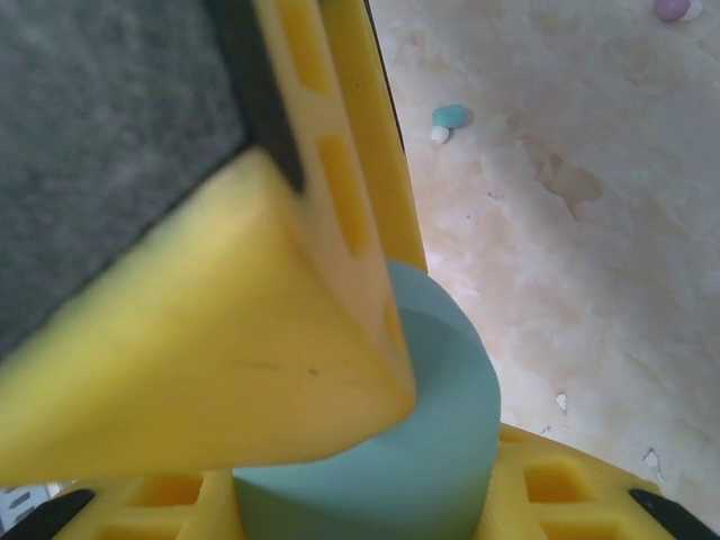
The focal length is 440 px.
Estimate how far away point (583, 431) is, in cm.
24.0
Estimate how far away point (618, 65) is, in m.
0.276
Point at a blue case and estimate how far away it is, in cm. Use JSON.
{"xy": [394, 451], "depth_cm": 6.0}
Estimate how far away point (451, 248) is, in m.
0.275
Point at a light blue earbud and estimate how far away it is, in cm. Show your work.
Pixel: (450, 116)
Endpoints: (432, 124), (466, 124)
Span in the image = 466 - 432 = 34 px
Real span ≈ 2.3 cm
Depth = focal length · real span / span in the image = 440 · 2.3 / 34 = 29.8 cm
